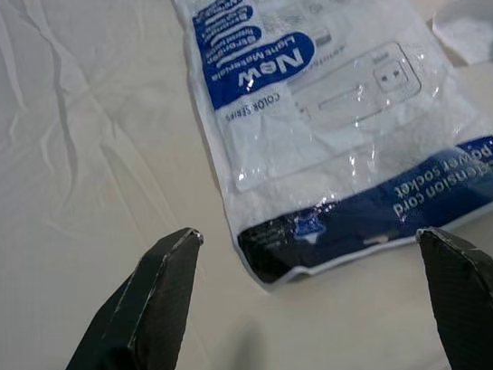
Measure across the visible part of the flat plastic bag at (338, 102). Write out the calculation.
True size ≈ 18.6 cm
Edges: (207, 141), (453, 69)
Size in pixels = √((453 − 207)² + (141 − 69)²) = 256 px
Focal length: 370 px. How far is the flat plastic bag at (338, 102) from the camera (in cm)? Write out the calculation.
Distance from the camera = focal length × true size ÷ size in pixels = 370 × 18.6 ÷ 256 = 26.9 cm
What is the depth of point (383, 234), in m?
0.227
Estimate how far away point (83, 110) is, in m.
0.319
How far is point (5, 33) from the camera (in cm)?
37.6
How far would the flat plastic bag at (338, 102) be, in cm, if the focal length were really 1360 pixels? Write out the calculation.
Distance from the camera = focal length × true size ÷ size in pixels = 1360 × 18.6 ÷ 256 = 98.8 cm
